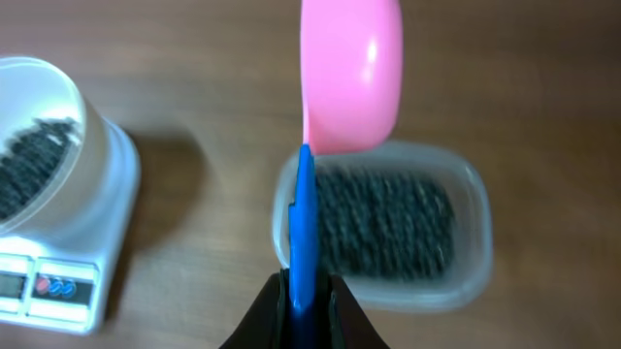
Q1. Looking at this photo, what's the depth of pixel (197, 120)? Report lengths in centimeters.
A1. about 36.6 cm

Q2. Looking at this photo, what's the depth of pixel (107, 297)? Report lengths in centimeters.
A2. about 30.6 cm

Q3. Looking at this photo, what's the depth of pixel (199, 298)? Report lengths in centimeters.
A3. about 30.4 cm

